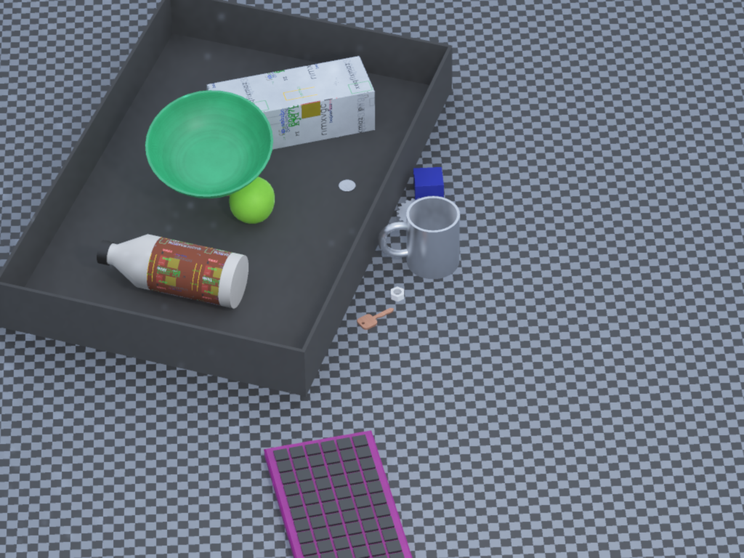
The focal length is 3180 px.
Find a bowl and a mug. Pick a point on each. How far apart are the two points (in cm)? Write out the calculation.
Bowl: at (209, 144), depth ≈ 405.1 cm
Mug: at (428, 237), depth ≈ 392.0 cm
Gap across the image ≈ 30.2 cm
Depth gap = 405.1 − 392.0 = 13.1 cm
Total distance = √(gap across the image² + depth gap²) = √(30.2² + 13.1²) = 32.9 cm
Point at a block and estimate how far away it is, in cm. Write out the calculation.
Location: (428, 182)
Opposite edges: (413, 184), (442, 181)
Size in pixels = √((442 − 413)² + (184 − 181)²) = 29 px
Actual size ≈ 3.7 cm
Distance from the camera = focal length × actual size / size in pixels = 3180 × 3.7 / 29 = 405.7 cm
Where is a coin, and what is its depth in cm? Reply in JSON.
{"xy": [346, 186], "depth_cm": 408.7}
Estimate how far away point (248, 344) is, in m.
3.791
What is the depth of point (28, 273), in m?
3.965
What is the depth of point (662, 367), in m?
3.850
